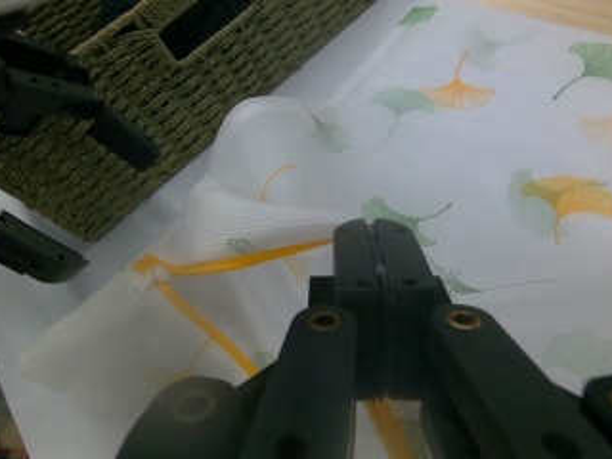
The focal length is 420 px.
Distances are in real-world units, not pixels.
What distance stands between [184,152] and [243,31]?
11.2cm

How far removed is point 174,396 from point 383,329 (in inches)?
1.64

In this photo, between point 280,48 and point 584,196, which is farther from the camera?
point 280,48

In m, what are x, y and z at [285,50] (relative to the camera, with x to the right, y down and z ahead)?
(-0.017, -0.161, 0.374)

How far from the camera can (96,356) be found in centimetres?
27.4

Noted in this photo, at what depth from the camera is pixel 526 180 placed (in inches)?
10.56

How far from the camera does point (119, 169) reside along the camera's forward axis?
33.9 cm

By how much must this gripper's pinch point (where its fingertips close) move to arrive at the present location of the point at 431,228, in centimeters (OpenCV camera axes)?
(6.8, -0.7, 16.2)

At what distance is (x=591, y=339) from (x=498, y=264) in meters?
0.06

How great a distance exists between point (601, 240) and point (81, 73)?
1.066ft

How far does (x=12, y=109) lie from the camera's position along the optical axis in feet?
0.75

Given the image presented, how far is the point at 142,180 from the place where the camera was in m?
0.35

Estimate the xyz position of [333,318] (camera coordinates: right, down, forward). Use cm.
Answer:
(0.5, 1.6, 7.4)

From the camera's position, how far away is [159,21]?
305 mm

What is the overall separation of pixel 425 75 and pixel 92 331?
1.018 ft

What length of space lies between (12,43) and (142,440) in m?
0.25

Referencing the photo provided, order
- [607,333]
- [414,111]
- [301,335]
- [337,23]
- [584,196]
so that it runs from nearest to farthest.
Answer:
[301,335] < [607,333] < [584,196] < [414,111] < [337,23]

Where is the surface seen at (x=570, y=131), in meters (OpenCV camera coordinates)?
(0.184, -0.068, 0.274)

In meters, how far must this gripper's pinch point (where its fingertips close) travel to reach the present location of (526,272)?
0.17

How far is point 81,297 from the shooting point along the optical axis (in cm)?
33.7

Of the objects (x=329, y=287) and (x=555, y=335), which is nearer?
(x=329, y=287)

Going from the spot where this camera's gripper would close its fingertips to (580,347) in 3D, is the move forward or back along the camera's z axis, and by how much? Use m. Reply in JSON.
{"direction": "forward", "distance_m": 0.102}

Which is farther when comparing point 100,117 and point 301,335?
point 100,117

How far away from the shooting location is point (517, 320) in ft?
0.75

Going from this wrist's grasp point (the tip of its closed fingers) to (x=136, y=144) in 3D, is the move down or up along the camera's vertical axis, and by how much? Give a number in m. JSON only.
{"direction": "up", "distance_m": 0.059}

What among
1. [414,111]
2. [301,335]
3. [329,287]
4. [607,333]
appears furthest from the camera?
[414,111]

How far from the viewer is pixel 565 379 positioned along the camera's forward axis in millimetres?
209
